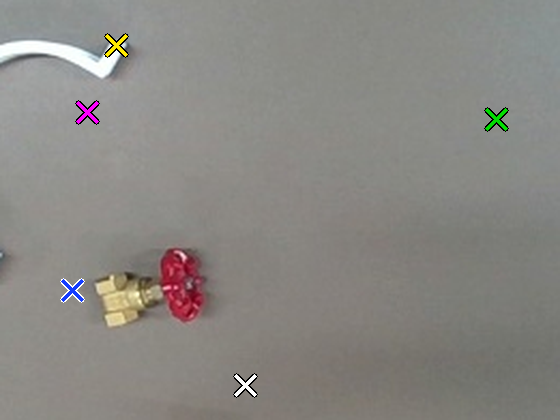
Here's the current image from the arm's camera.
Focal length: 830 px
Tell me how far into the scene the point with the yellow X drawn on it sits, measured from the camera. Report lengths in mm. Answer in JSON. {"value_mm": 570}
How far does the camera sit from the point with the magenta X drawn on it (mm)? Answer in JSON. {"value_mm": 591}
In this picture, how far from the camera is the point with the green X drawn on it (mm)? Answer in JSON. {"value_mm": 608}
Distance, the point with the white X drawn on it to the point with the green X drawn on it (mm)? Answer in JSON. {"value_mm": 261}
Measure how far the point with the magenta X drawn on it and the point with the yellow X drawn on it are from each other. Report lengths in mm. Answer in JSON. {"value_mm": 53}
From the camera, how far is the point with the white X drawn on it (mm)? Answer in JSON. {"value_mm": 617}
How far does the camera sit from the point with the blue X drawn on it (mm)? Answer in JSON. {"value_mm": 603}
